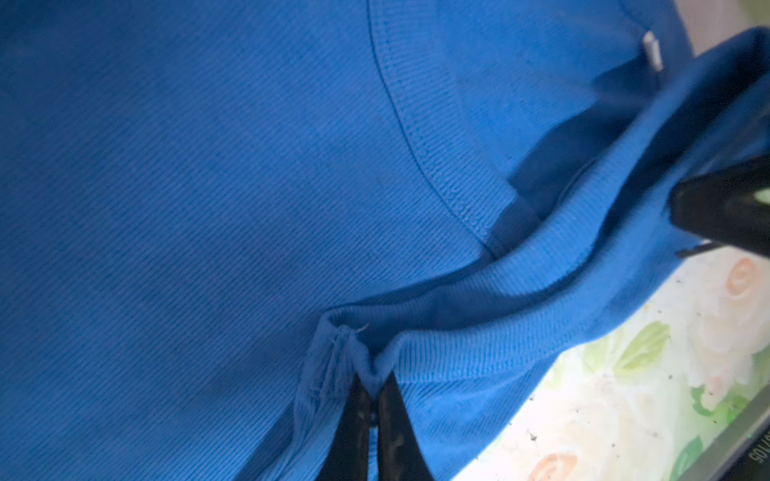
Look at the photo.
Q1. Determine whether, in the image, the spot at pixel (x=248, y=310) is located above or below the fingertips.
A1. Above

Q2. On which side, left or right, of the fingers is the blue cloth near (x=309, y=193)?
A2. Left

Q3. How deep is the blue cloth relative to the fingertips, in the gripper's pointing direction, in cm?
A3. 2.2 centimeters

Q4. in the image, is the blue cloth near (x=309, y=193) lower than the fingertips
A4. No

